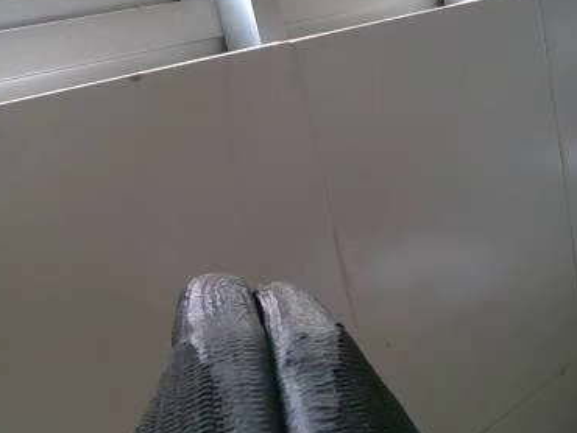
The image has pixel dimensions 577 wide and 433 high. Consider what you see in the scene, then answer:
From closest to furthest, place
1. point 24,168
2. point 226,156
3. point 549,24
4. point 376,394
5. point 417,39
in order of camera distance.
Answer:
point 376,394, point 24,168, point 226,156, point 417,39, point 549,24

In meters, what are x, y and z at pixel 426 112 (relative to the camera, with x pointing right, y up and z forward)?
(0.071, 0.054, 0.345)

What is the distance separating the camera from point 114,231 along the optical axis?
0.234 m

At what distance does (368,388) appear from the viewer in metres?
0.068

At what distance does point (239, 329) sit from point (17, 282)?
0.165 metres

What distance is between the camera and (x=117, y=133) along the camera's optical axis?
0.234 meters

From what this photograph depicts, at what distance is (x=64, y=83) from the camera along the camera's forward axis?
11.73 inches

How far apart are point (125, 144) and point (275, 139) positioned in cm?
7.2

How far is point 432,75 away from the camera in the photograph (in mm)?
348

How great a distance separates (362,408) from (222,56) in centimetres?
21.6

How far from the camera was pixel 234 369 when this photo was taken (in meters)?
0.067

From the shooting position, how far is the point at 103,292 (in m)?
0.232

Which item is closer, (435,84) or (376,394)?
(376,394)

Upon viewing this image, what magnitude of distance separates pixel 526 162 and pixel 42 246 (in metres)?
0.300

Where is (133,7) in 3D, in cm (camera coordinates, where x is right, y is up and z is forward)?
(-8.2, 11.0, 32.8)

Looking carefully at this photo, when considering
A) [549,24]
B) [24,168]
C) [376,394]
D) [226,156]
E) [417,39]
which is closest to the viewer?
[376,394]

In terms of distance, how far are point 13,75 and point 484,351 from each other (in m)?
0.301

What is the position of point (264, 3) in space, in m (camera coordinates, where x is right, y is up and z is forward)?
(-0.014, 0.112, 0.339)

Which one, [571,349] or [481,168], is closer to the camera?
[481,168]

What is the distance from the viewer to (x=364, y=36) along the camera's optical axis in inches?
12.39

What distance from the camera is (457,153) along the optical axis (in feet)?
1.192

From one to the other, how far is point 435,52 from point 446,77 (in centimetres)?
1.5

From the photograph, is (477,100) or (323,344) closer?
(323,344)
